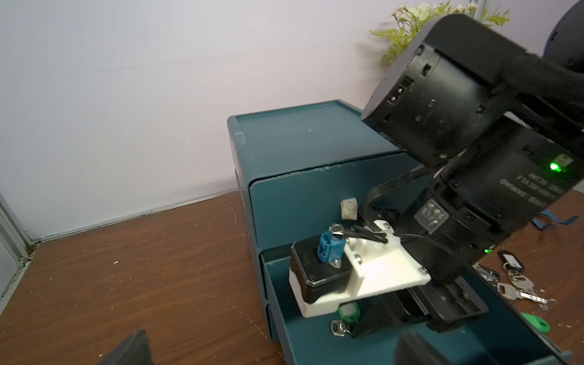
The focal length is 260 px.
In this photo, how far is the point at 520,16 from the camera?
690 millimetres

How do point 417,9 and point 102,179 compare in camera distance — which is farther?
point 417,9

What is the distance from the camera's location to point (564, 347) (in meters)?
0.324

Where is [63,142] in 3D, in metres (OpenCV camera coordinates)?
(-0.455, -0.073, 0.481)

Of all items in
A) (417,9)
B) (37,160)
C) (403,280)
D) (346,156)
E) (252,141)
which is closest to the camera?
(403,280)

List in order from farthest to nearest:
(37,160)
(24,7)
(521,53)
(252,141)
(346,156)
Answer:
(37,160)
(24,7)
(252,141)
(346,156)
(521,53)

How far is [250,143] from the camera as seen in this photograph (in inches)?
10.99

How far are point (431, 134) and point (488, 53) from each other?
4.3 centimetres

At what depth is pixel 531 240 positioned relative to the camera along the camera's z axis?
0.472 m

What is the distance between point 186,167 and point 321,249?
0.524 m

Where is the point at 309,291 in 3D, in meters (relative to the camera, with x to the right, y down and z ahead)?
(0.009, 0.059, 0.149)

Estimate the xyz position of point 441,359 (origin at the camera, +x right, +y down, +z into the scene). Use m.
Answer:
(0.043, 0.048, 0.078)

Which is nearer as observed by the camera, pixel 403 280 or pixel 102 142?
pixel 403 280

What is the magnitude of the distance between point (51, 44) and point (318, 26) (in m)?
0.515

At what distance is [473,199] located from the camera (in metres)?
0.168

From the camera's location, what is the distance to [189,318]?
0.352 metres

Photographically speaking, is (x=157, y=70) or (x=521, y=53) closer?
(x=521, y=53)

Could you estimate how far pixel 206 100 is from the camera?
0.561 meters

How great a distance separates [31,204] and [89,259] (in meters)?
0.195

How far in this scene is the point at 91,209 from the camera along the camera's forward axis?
0.550 metres

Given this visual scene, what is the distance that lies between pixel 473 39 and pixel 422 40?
0.074 ft

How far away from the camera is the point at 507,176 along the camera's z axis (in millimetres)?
156

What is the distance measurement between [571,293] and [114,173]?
808mm
